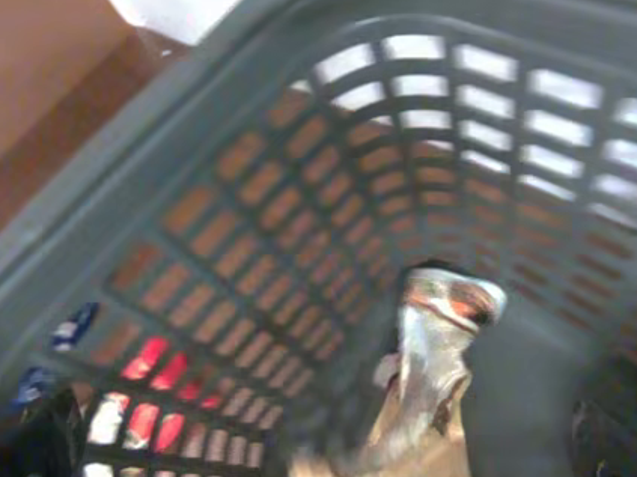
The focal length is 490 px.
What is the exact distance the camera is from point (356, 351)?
0.382m

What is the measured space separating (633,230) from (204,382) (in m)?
0.243

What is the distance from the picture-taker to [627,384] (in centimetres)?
31.7

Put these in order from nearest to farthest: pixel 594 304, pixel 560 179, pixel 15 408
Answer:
pixel 15 408, pixel 560 179, pixel 594 304

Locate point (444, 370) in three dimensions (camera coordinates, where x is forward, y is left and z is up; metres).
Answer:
(0.352, -0.091, -0.096)

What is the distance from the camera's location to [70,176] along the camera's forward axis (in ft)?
0.657

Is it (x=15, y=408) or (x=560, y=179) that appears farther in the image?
(x=560, y=179)

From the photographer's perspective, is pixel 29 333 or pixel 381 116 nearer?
pixel 29 333

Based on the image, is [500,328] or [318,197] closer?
[318,197]

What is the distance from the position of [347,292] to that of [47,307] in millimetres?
197

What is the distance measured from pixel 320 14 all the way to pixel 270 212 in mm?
100

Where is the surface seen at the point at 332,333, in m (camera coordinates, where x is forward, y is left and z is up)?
(0.360, -0.010, -0.070)

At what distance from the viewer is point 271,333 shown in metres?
0.313

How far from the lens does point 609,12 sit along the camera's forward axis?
15.4cm

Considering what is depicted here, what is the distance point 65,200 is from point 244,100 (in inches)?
3.33

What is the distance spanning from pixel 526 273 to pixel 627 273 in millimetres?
76

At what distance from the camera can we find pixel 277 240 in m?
0.274

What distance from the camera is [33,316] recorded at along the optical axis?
0.201 meters

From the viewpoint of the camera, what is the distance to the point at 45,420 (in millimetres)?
83

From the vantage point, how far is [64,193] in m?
0.197

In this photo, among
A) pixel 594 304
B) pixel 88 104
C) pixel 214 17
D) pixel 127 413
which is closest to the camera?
pixel 127 413

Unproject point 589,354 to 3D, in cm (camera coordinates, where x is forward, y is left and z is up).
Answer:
(33.2, -18.7, -8.0)

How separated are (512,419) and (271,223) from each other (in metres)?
0.214
